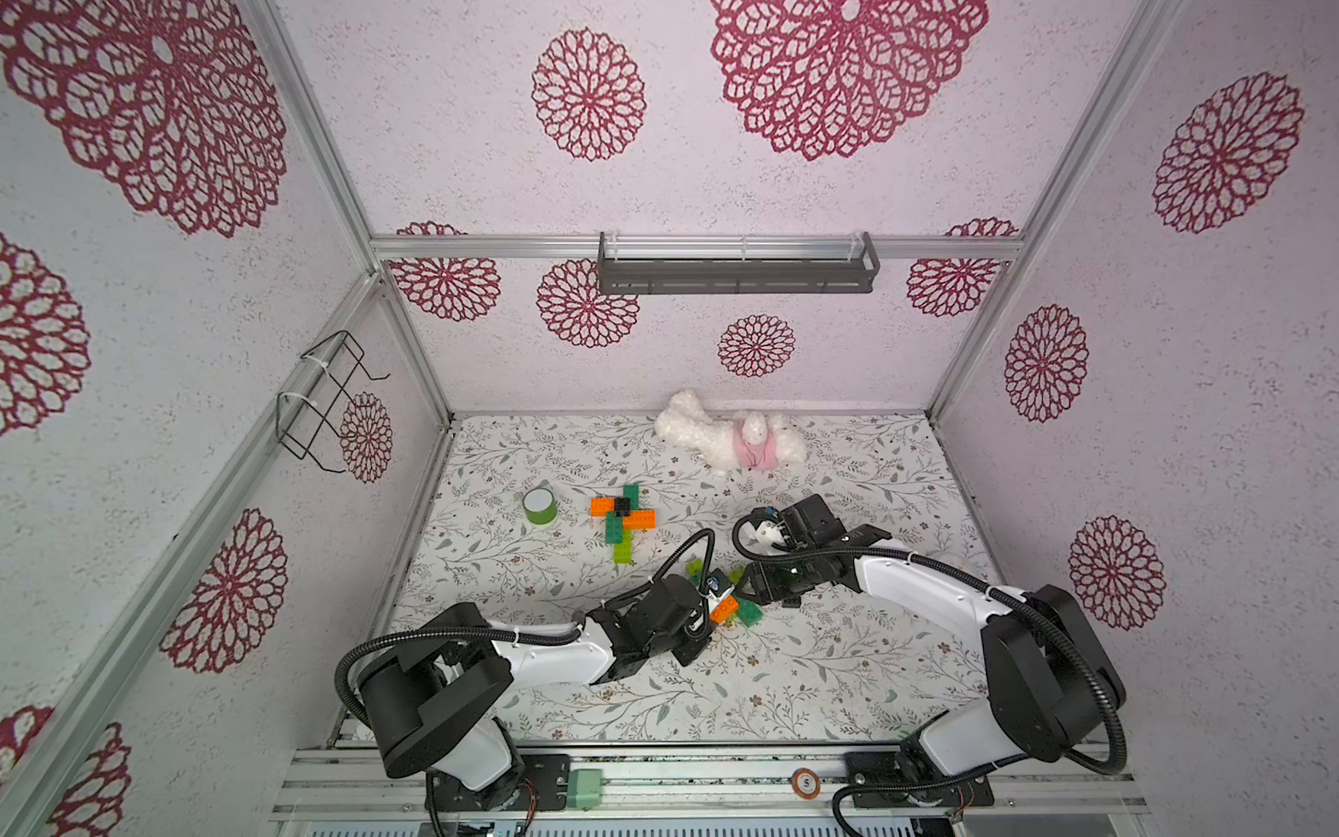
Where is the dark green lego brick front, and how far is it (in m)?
(613, 521), 1.009 m
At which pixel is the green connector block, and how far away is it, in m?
(584, 783), 0.737 m
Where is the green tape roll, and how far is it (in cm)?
(540, 507), 100.4 cm
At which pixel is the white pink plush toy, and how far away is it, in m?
(754, 440), 1.017 m
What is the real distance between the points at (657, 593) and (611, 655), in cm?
10.2
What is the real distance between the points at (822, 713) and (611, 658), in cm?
41.2
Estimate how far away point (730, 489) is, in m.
1.097
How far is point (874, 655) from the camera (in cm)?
88.0
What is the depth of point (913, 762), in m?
0.667
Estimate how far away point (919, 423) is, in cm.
122.4
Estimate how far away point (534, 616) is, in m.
0.921
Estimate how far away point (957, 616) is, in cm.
51.5
